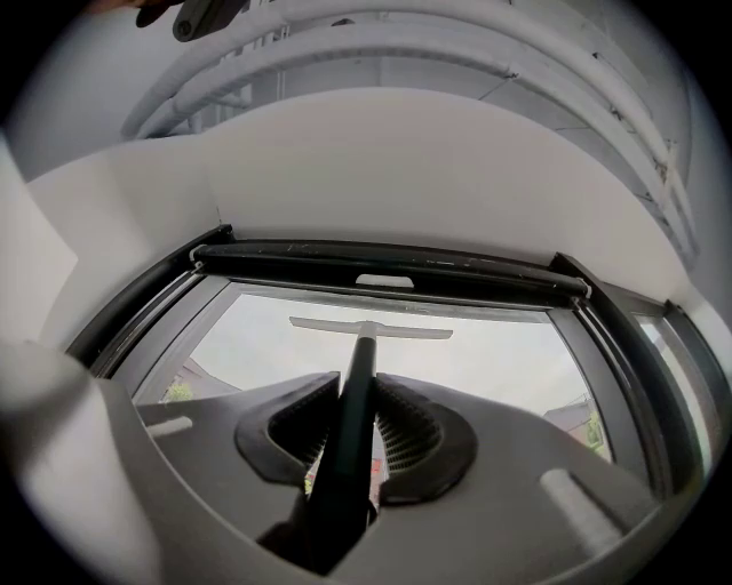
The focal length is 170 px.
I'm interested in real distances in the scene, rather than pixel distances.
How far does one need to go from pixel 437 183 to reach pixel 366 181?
13.0 centimetres

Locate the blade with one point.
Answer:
(400, 330)

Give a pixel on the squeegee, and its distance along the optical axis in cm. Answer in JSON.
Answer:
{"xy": [357, 393], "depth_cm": 9.6}

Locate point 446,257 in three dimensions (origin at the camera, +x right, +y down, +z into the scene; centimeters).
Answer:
(12.4, -4.5, 23.7)

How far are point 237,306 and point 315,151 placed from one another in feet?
1.157

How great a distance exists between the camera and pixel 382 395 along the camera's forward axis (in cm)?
9.0

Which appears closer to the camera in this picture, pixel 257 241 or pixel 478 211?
pixel 478 211

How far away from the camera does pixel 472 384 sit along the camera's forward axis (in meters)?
0.219

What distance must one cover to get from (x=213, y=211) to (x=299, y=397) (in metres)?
0.530

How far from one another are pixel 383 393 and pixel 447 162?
13.78 inches

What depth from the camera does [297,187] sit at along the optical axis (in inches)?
12.32

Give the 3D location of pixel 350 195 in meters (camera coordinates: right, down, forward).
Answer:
(-0.023, -0.179, 0.312)

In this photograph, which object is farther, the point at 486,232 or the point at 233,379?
the point at 486,232

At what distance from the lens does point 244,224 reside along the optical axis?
0.379 m

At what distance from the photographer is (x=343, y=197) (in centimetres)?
31.4

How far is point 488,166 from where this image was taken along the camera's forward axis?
0.232 meters

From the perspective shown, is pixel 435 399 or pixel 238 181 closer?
pixel 435 399

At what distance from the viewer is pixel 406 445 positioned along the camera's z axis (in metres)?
0.067

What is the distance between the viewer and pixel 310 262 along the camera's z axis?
249 mm
